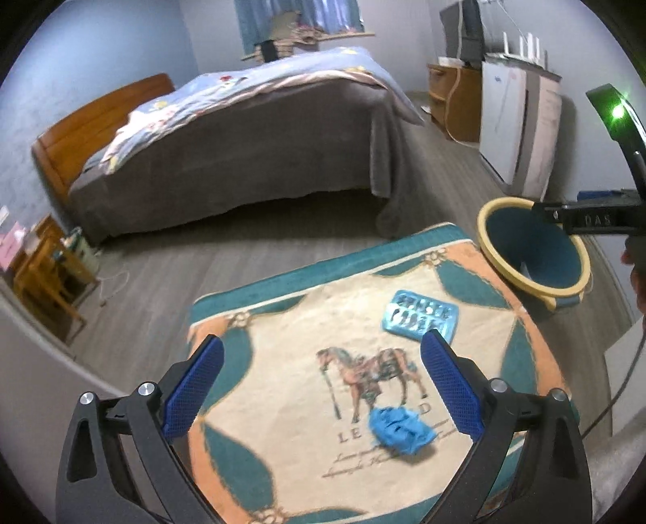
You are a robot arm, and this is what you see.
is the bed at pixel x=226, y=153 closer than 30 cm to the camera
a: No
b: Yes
a

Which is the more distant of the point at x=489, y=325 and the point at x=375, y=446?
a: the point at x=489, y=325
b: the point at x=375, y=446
a

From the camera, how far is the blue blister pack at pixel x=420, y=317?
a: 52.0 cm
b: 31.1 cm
b

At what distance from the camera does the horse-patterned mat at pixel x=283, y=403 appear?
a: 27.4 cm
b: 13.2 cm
a

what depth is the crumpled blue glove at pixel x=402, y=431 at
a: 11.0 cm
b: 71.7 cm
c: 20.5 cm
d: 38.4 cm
c

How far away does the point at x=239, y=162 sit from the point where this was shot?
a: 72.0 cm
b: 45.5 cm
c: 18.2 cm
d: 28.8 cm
a

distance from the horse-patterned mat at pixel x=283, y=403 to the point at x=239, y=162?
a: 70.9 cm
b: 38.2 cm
a

